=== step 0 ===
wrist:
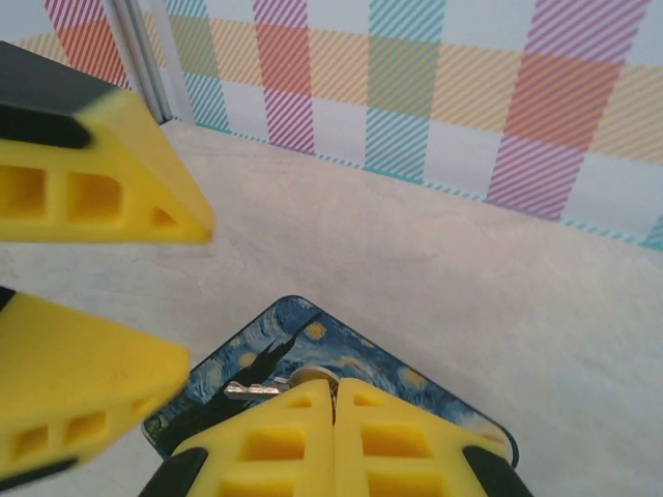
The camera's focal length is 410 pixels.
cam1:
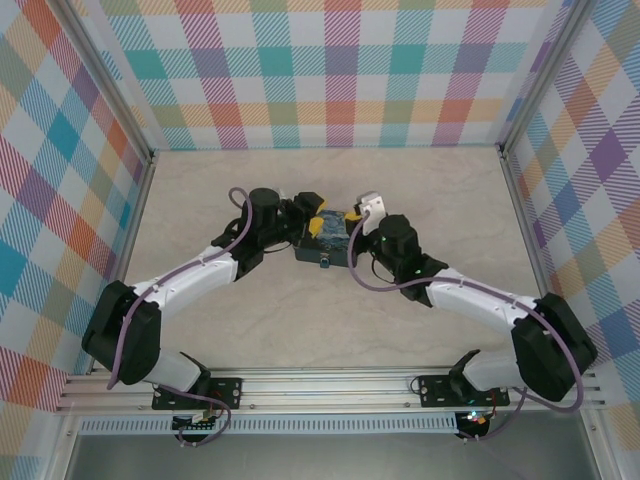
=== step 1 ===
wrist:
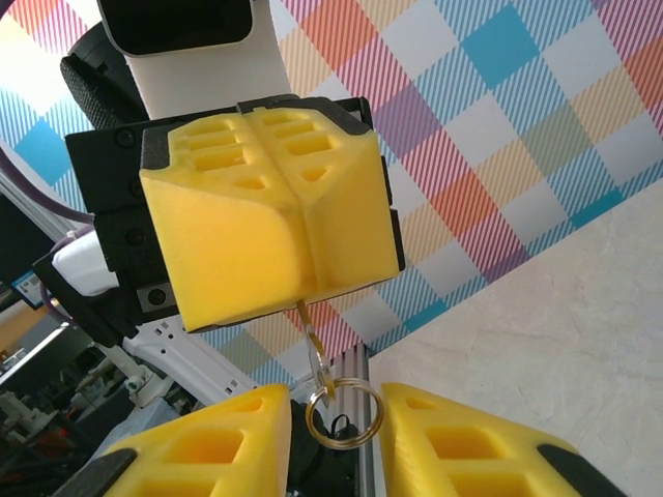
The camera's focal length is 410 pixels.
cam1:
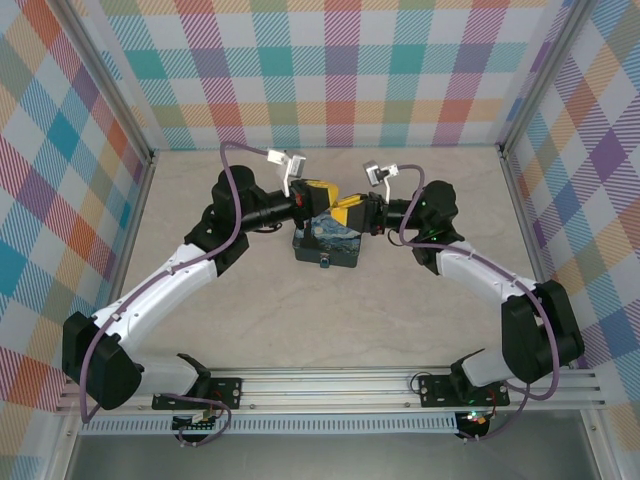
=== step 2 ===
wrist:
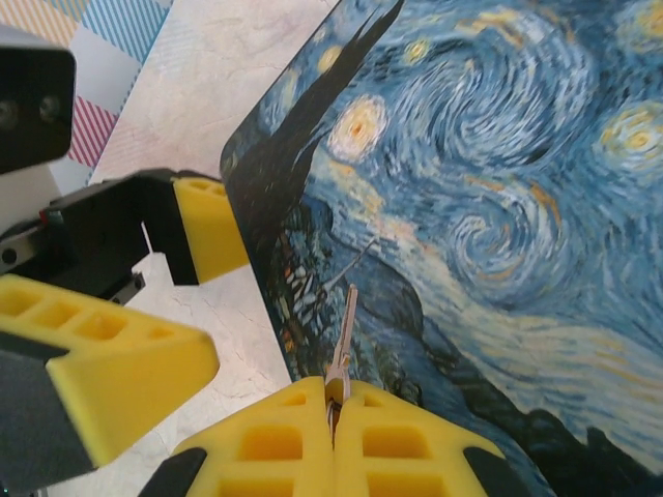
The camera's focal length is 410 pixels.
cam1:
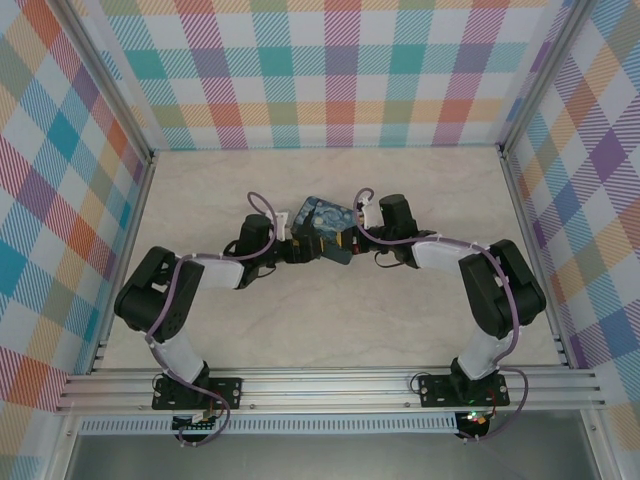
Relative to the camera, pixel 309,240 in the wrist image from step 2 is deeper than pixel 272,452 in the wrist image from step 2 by 5.9 cm.
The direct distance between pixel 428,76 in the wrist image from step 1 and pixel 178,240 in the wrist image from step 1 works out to 64.5 cm.
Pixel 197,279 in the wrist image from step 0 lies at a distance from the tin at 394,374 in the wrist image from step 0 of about 25.0 cm.
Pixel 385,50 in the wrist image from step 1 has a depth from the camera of 62.1 cm.
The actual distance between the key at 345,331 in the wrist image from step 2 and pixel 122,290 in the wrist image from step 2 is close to 14.0 cm.
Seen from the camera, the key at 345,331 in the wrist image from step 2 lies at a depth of 10.8 cm.
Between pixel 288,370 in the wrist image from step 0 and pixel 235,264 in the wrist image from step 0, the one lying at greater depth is pixel 235,264 in the wrist image from step 0.
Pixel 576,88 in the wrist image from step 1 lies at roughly 62.7 cm from the camera.
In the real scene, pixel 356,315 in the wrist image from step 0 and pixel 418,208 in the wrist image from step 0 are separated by 18.3 cm, point to point.
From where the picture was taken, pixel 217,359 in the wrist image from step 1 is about 51.6 cm away.
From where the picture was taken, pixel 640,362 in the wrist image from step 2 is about 7.0 cm away.
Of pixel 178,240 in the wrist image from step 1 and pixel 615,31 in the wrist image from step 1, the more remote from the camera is pixel 615,31 in the wrist image from step 1.
